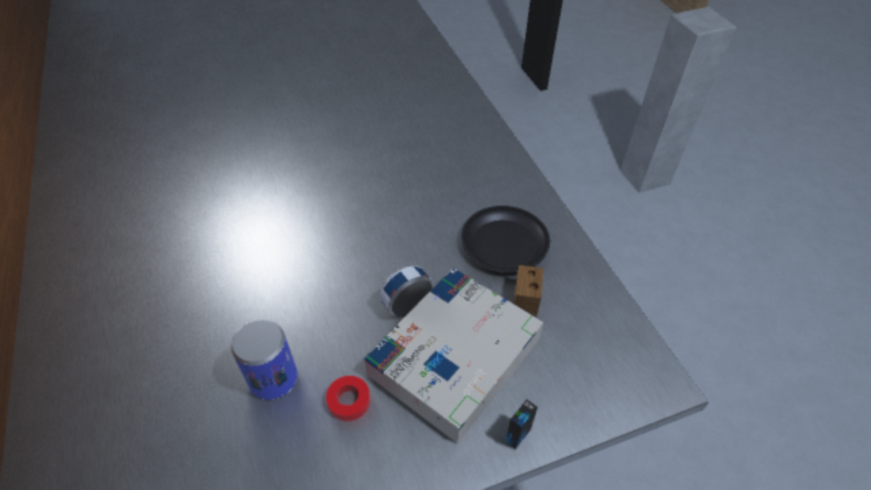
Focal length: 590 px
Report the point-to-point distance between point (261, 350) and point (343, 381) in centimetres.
13.6
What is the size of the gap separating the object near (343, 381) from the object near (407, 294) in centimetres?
11.6
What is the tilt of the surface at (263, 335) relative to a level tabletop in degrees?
0
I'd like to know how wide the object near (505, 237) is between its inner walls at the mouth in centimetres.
15.1
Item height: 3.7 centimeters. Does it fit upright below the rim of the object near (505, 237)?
Nope.
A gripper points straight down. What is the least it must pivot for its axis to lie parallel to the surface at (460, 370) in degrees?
90
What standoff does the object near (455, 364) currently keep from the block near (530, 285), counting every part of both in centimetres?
1.6
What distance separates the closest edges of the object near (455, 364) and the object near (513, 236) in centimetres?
5.5
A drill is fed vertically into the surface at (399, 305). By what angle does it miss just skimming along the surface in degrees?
1
